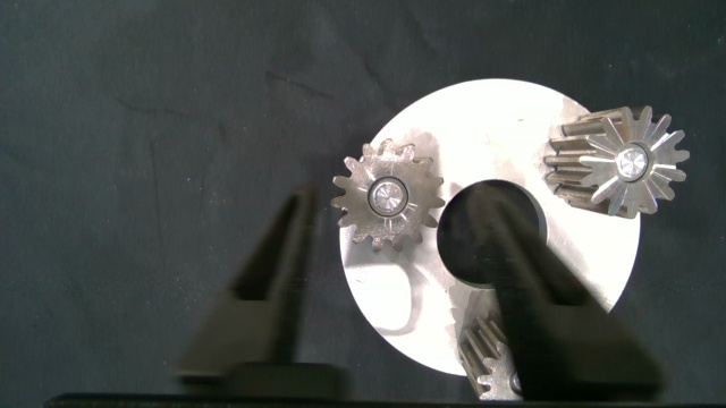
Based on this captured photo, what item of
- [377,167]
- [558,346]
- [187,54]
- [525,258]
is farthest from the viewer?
[187,54]

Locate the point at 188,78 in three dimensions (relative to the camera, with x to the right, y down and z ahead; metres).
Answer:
(-0.077, -0.056, 0.163)

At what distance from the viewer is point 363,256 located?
167 mm

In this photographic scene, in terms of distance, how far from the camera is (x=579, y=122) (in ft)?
0.51

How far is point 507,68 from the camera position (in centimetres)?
16.6

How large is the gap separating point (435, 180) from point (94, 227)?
156 mm

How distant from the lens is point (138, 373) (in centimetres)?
17.8

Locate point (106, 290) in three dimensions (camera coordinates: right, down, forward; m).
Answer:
(-0.122, 0.041, 0.173)

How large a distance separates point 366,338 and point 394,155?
0.10 m

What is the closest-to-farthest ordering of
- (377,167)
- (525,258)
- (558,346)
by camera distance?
(558,346) < (525,258) < (377,167)

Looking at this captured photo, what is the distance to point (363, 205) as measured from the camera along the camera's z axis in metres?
0.13

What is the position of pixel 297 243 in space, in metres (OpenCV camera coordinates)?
(-0.017, 0.010, 0.097)

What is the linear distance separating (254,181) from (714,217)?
0.725 ft

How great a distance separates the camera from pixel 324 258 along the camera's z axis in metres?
0.17

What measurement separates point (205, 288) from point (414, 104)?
12.9 cm

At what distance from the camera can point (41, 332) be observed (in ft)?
0.57

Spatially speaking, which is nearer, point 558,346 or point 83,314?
point 558,346

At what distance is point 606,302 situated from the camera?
173mm

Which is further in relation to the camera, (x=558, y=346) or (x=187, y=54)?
(x=187, y=54)

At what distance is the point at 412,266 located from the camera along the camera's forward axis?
168mm

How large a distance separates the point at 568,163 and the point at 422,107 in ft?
0.21

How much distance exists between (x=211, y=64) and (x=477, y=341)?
0.556 feet

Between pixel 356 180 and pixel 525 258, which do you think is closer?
pixel 525 258
